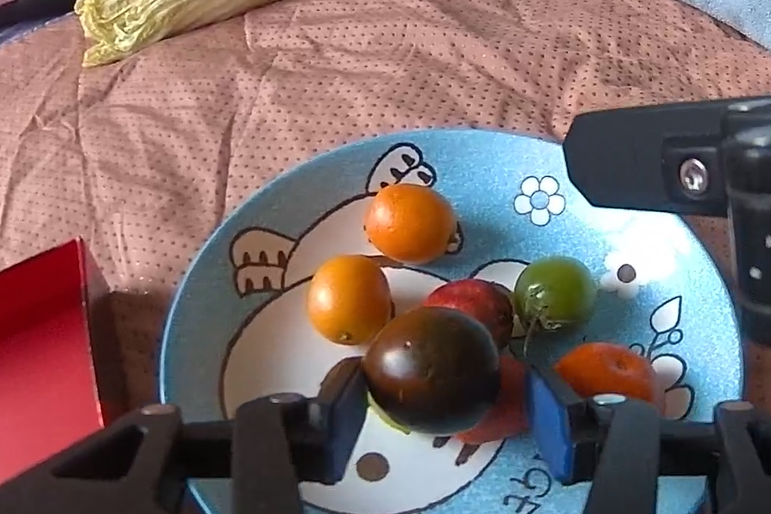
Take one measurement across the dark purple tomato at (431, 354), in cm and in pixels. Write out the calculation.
Physical span ≈ 3.1 cm
Opposite edges: (427, 433), (435, 307)
Span in the image = √((435 - 427)² + (433 - 307)²) = 126 px
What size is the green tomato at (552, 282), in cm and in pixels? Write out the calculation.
Physical span ≈ 2.7 cm
Opposite edges: (548, 256), (560, 330)
Span in the image = √((560 - 548)² + (330 - 256)²) = 75 px
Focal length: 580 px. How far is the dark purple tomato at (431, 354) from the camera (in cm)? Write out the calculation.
Depth = focal length × physical span / span in the image = 580 × 3.1 / 126 = 14.3 cm
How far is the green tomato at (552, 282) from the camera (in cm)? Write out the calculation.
Depth = focal length × physical span / span in the image = 580 × 2.7 / 75 = 20.9 cm
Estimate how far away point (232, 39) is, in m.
0.376
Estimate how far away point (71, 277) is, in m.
0.215
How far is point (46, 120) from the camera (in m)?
0.328
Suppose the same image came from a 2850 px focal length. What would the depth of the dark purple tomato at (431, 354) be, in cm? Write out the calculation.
Depth = focal length × physical span / span in the image = 2850 × 3.1 / 126 = 70.1 cm
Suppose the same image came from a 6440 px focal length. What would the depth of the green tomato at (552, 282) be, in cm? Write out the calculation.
Depth = focal length × physical span / span in the image = 6440 × 2.7 / 75 = 231.8 cm
